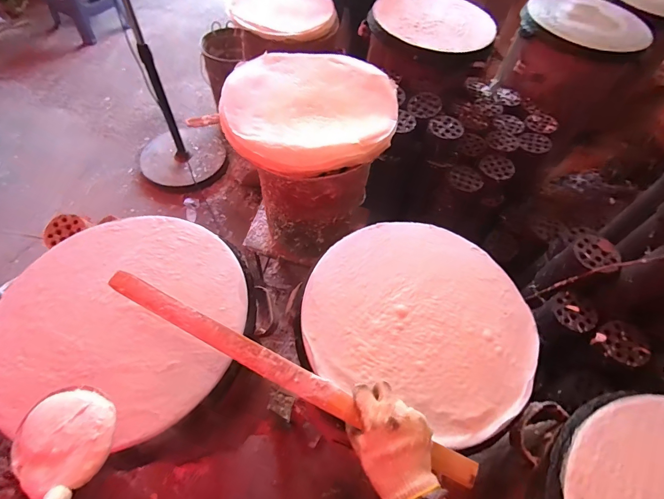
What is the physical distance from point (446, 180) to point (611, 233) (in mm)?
434

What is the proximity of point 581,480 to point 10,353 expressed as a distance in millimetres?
805

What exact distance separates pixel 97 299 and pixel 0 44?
2.428 metres

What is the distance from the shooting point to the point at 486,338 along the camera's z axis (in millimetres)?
564

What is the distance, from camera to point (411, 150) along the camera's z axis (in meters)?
1.032

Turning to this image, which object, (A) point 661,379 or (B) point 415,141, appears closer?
(A) point 661,379

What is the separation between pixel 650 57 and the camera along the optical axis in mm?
1336

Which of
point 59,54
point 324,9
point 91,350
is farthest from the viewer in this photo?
point 59,54

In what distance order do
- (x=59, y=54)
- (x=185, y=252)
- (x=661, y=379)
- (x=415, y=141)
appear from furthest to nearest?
(x=59, y=54) > (x=415, y=141) > (x=661, y=379) > (x=185, y=252)

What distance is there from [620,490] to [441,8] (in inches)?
50.81

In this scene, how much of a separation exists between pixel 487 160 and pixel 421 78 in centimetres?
35.1

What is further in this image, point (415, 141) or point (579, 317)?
point (415, 141)

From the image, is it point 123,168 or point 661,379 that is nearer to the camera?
point 661,379

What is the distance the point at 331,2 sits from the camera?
1338mm

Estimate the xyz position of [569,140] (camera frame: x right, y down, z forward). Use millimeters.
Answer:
(905, -416, 1349)

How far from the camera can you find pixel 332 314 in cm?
57.2

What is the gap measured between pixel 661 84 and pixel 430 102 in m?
1.309

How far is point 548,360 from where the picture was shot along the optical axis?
88.2 cm

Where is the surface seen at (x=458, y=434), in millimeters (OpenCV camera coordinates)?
(175, 256, 491)

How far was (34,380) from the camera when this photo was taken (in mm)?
494

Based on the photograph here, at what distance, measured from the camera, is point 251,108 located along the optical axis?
0.749 metres

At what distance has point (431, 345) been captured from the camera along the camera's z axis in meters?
0.550

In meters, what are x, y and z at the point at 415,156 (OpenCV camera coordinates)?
(0.243, -0.274, 1.040)
